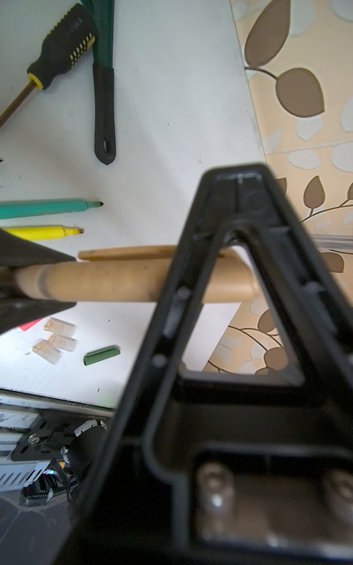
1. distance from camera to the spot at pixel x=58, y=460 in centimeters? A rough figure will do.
Its depth is about 32 cm.
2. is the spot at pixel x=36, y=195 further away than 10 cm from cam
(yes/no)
yes
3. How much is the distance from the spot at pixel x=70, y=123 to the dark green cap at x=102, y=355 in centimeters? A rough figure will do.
It's about 33 cm.
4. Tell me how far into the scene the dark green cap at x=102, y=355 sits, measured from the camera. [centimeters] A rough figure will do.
About 33 cm from the camera.
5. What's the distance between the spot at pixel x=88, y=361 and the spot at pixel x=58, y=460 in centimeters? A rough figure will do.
Close to 17 cm.
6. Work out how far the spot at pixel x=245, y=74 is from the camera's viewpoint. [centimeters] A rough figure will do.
Looks like 44 cm.
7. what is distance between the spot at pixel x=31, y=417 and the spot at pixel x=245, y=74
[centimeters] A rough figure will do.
Straight line: 76 cm.
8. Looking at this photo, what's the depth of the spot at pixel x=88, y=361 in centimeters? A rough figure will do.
Somewhere near 32 cm.
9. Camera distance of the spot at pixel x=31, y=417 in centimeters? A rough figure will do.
I'd estimate 28 cm.
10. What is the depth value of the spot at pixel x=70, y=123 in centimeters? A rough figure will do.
It's about 24 cm away.
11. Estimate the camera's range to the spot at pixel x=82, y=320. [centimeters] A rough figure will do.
Around 30 cm.
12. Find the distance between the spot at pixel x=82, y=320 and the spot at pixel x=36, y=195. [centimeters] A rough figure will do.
Around 18 cm, point to point.
